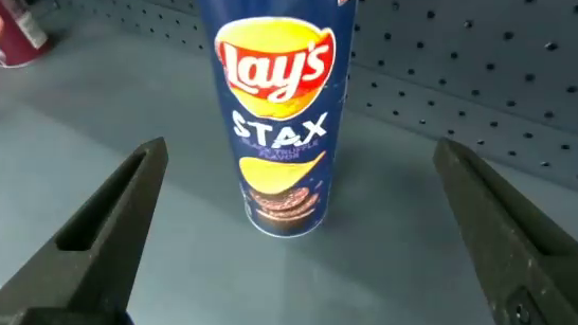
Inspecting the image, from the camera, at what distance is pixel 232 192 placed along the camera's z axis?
0.966ft

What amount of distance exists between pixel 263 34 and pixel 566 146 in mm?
273

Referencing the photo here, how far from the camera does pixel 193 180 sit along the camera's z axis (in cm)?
30.2

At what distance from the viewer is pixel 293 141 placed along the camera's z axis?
0.169 meters

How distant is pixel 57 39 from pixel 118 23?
0.246ft

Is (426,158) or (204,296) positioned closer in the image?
(204,296)

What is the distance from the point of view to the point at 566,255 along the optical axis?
0.079 metres

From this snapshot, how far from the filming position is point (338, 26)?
0.419 feet

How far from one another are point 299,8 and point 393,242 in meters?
0.205

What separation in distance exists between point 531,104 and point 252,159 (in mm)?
218

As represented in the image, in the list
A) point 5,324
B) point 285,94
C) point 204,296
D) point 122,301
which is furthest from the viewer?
point 204,296

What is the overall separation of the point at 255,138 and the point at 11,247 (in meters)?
0.234

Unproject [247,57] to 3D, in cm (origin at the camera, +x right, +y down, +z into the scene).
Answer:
(-1.5, -3.8, 12.8)

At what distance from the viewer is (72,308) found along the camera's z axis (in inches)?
2.56

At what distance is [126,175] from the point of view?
0.102 m

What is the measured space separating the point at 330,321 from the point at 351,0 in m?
0.195

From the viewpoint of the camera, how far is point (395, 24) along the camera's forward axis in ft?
0.894

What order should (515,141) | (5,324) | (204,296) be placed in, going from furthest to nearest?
(515,141) → (204,296) → (5,324)

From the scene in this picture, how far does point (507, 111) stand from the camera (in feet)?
0.912

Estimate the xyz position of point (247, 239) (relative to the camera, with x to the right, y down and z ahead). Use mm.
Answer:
(-32, 60, 267)

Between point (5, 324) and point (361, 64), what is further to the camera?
point (361, 64)

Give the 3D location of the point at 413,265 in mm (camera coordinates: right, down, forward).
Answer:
(90, 75, 257)

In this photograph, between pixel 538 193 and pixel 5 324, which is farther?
pixel 538 193
